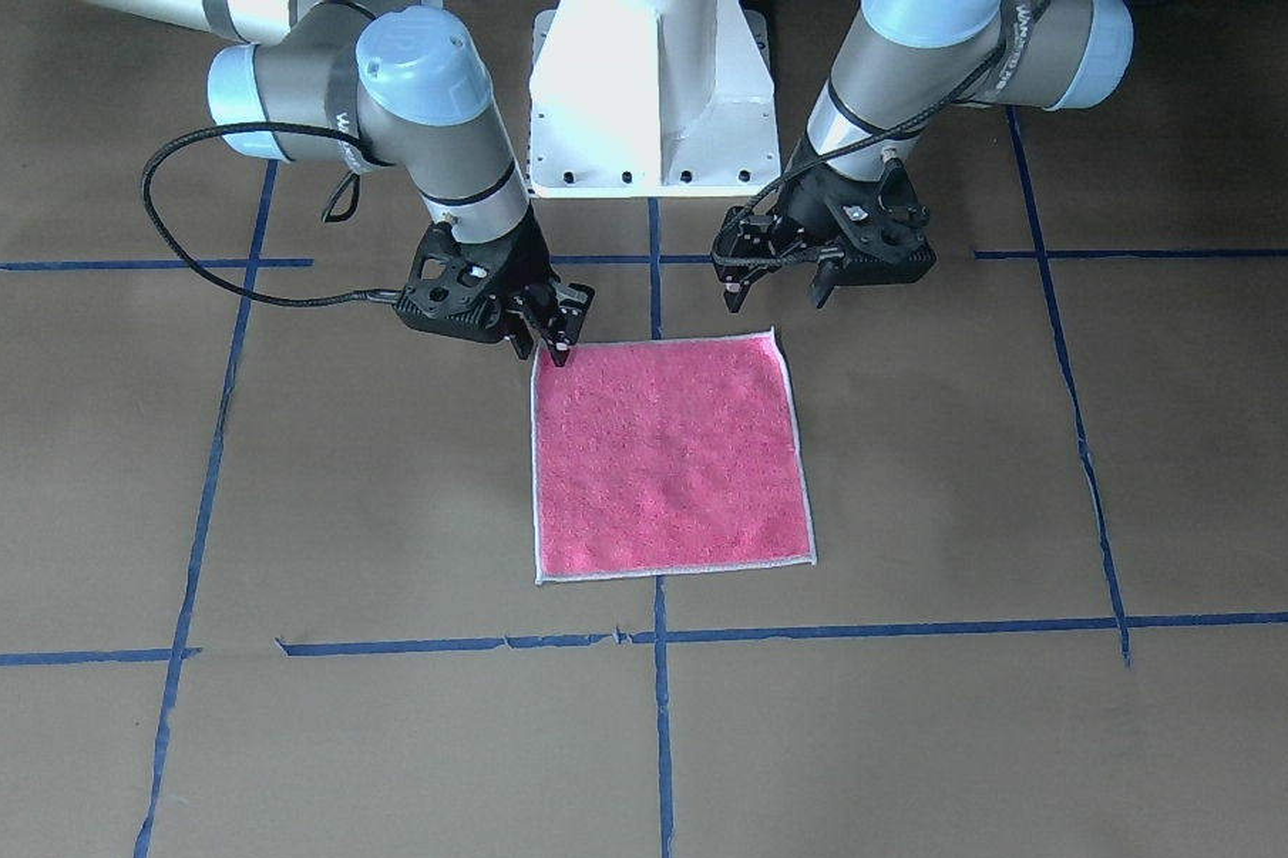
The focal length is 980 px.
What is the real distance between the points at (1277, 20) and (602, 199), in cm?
85.4
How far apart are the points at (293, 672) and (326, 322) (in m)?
0.346
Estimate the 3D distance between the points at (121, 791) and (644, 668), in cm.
41.7
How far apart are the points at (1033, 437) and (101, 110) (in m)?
1.029
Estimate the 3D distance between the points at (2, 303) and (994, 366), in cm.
96.2
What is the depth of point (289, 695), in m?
0.806
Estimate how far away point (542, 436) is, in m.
0.906
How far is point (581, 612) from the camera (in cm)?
84.0
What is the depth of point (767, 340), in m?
0.954
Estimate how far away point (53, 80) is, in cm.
106.3
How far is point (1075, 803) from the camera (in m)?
0.792
